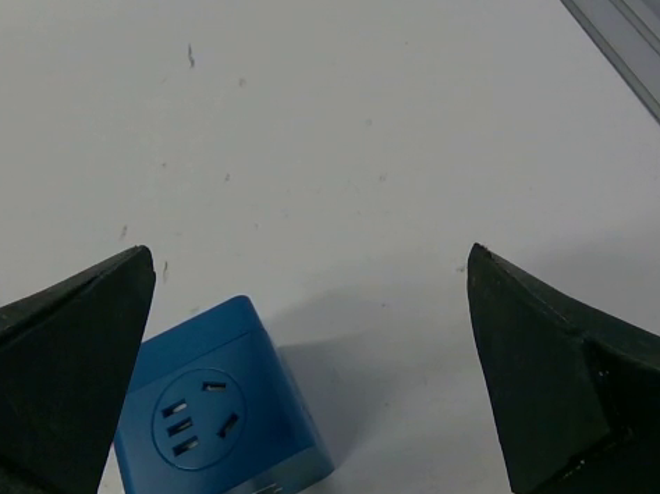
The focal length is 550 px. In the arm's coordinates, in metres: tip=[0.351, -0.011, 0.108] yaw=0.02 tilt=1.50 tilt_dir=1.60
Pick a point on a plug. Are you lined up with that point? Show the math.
Plug: pixel (217, 441)
Spot straight below the gripper: (350, 379)
Offset right in the image: about -0.035 m
Offset up in the image: about -0.035 m
Image right, in the arm's axes = (cos(yaw), sin(yaw)) = (cos(0.02), sin(0.02)) = (1.000, 0.020)
Image up, in the arm's axes = (-sin(yaw), cos(yaw)) = (-0.020, 1.000)
Move = offset right * image right + offset up * image up = -0.035 * (1.000, 0.020) + (-0.035) * (-0.020, 1.000) = (-0.034, -0.036) m
New position = tip + move = (0.351, -0.011) + (-0.034, -0.036) = (0.317, -0.047) m
Distance to move = sqrt((-0.034)^2 + (-0.036)^2) = 0.050 m
Lined up (within 0.02 m)? 0.050 >= 0.02, so no
